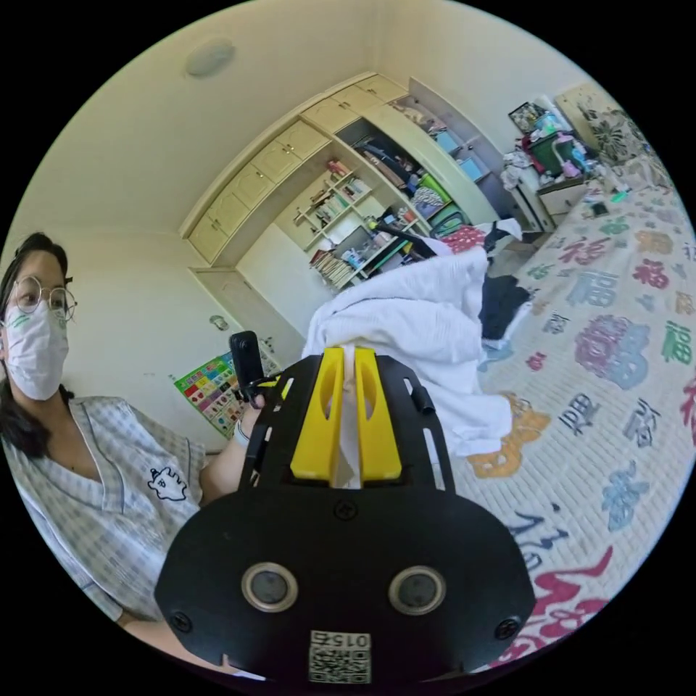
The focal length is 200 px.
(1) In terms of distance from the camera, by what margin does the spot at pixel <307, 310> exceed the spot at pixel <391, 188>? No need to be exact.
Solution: approx. 3 feet
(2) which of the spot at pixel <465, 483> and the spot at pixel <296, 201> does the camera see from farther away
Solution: the spot at pixel <296, 201>
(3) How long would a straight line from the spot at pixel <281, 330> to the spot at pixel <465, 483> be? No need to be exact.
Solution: approx. 8 feet
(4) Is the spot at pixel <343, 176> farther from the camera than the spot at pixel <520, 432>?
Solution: yep
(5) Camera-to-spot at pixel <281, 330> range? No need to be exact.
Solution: approx. 8 feet
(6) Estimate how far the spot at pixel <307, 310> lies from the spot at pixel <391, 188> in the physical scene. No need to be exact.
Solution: approx. 6 feet
